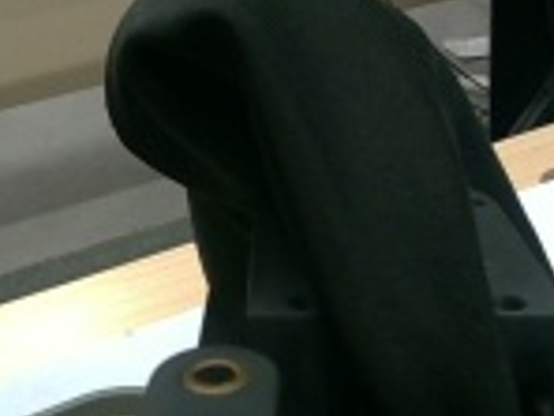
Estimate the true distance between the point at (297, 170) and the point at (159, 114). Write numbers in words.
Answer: three centimetres
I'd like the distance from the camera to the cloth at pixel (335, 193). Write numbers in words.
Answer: eight centimetres
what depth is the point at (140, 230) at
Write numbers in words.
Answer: one hundred eighty-three centimetres
